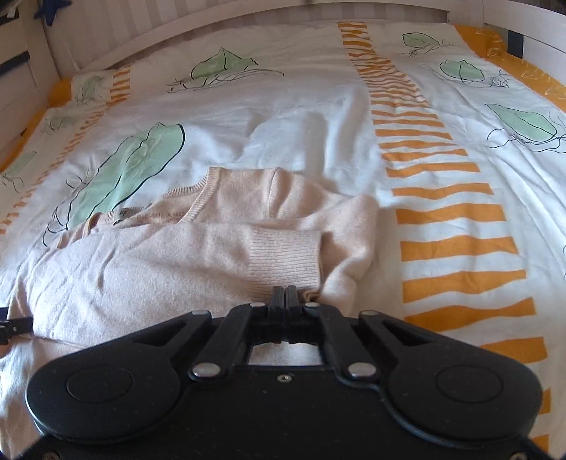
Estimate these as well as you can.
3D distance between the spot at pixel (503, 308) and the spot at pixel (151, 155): 428 mm.
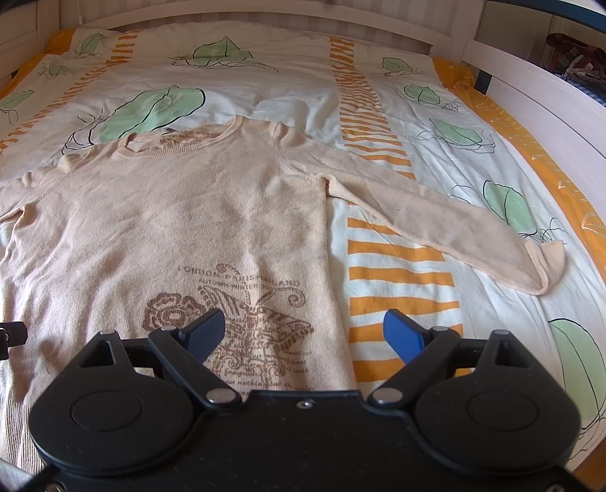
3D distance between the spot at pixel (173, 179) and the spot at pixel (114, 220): 81 mm.
